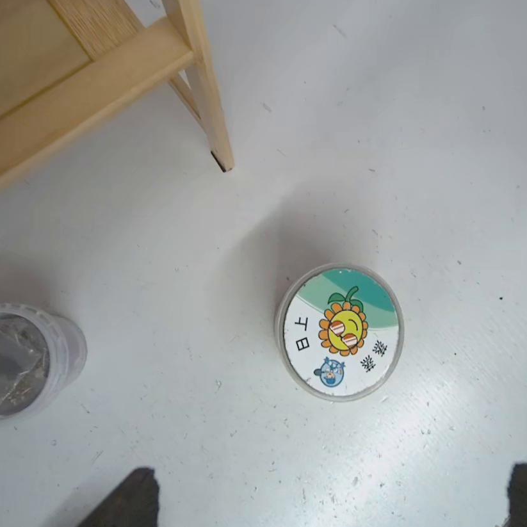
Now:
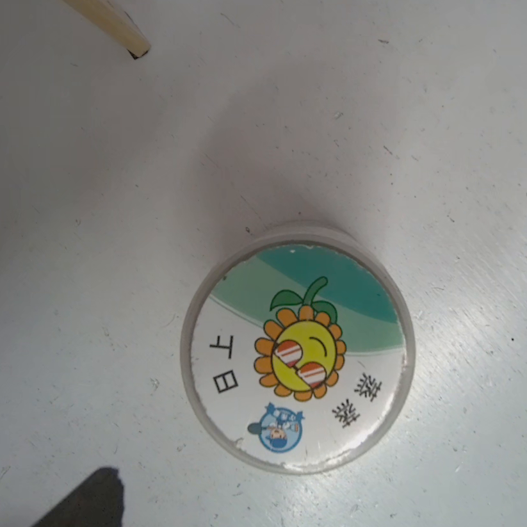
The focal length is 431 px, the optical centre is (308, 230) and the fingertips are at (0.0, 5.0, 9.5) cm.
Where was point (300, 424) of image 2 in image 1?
[343, 370]
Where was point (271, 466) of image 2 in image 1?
[326, 396]
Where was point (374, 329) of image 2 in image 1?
[383, 315]
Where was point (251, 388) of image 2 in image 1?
[316, 348]
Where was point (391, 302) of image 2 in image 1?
[391, 301]
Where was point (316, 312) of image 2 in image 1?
[352, 305]
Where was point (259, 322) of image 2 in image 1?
[322, 310]
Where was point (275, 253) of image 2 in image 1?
[331, 273]
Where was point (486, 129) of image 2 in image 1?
[431, 222]
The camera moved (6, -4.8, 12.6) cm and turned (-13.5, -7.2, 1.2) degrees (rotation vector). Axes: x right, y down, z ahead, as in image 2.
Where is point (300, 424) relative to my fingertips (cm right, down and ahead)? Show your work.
Same point in image 1: (343, 370)
Lens distortion: small
With the camera's turn undone = (343, 370) rotated by (13.5, 7.2, -1.2) degrees = (397, 264)
Disparity in y = 264 - 424 = -160 px
Pixels from centre = 264 - 230 = 34 px
Depth = (focal length * move down - pixels from centre * move ahead) / disparity = (431 * (-4.8) - 34 * 12.6) / (-160) = (-2068.8 - 428.4) / (-160) = -2497.2 / (-160) = 15.6 cm
Right of the camera: about -0.3 cm
Down from the camera: about 6.6 cm
From the fingertips = (right, down, depth) - fingertips = (-0.3, 6.6, 15.6) - (0.0, 5.0, 9.5) = (-0.3, 1.6, 6.1) cm
Between the fingers? no
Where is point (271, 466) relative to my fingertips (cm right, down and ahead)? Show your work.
Same point in image 1: (326, 396)
Lens distortion: small
With the camera's turn undone = (326, 396) rotated by (13.5, 7.2, -1.2) degrees = (381, 288)
Disparity in y = 288 - 466 = -178 px
Pixels from centre = 288 - 230 = 58 px
Depth = (focal length * move down - pixels from centre * move ahead) / disparity = (431 * (-4.8) - 58 * 12.6) / (-178) = (-2068.8 - 730.8) / (-178) = -2799.6 / (-178) = 15.7 cm
Right of the camera: about -1.4 cm
Down from the camera: about 8.1 cm
From the fingertips = (right, down, depth) - fingertips = (-1.4, 8.1, 15.7) - (0.0, 5.0, 9.5) = (-1.4, 3.1, 6.2) cm
Between the fingers? no
